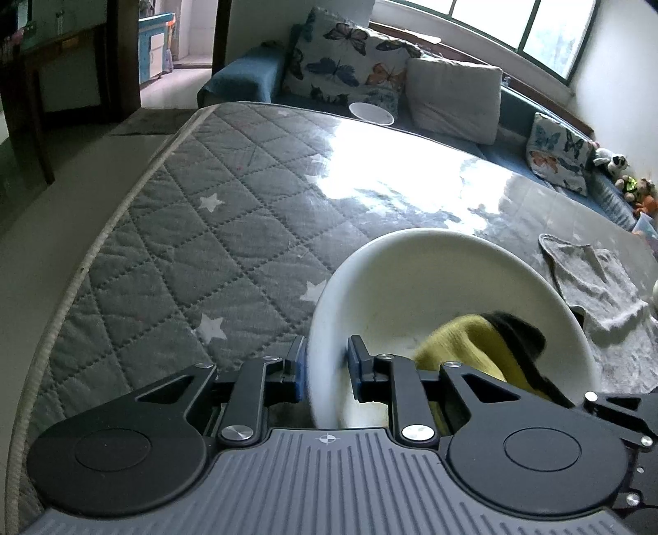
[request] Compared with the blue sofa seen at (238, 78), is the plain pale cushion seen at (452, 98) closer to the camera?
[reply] no
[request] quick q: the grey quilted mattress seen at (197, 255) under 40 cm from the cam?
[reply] yes
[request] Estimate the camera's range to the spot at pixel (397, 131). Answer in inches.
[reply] It's roughly 17.5 in from the lens.
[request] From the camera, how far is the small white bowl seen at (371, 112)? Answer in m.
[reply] The small white bowl seen at (371, 112) sits about 1.212 m away.
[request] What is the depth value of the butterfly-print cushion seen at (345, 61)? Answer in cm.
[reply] Roughly 122.3 cm.
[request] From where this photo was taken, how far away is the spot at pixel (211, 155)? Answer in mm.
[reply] I'd estimate 304 mm.
